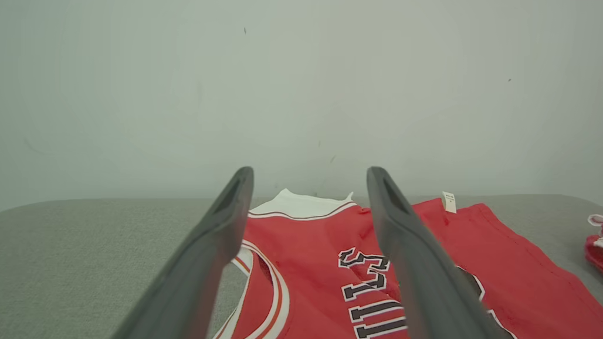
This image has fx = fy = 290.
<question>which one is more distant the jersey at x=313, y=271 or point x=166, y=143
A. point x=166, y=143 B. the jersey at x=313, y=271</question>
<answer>A</answer>
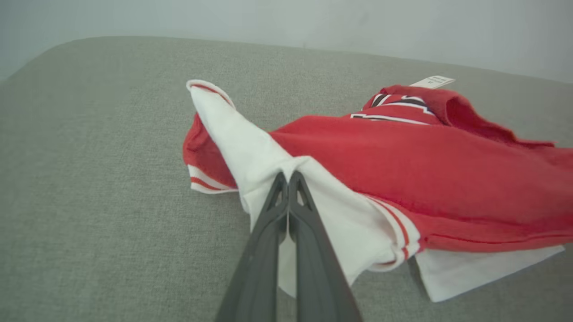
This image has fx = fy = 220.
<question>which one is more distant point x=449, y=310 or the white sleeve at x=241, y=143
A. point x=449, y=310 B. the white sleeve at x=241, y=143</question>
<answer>A</answer>
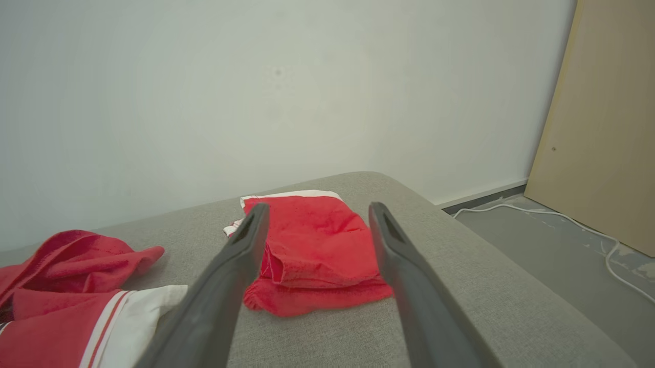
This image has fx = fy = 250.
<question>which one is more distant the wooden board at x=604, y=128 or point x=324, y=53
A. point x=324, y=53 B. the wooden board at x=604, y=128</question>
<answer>B</answer>
